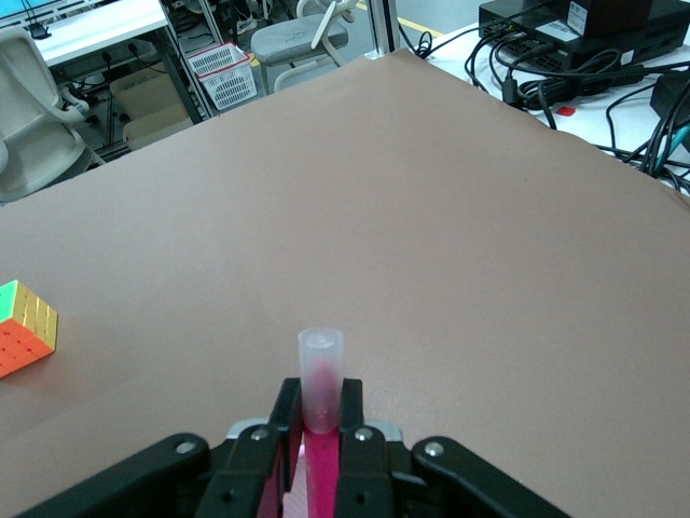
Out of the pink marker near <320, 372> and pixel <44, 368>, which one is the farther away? pixel <44, 368>
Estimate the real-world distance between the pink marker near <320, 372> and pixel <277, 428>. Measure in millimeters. 25 mm
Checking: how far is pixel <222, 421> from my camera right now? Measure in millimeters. 334 mm
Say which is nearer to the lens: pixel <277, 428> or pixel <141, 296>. pixel <277, 428>
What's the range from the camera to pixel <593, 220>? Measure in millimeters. 395 mm
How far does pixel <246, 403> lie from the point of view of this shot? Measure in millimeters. 341 mm
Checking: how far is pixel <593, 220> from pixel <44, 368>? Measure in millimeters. 557 mm
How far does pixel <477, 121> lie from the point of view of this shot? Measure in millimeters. 553 mm
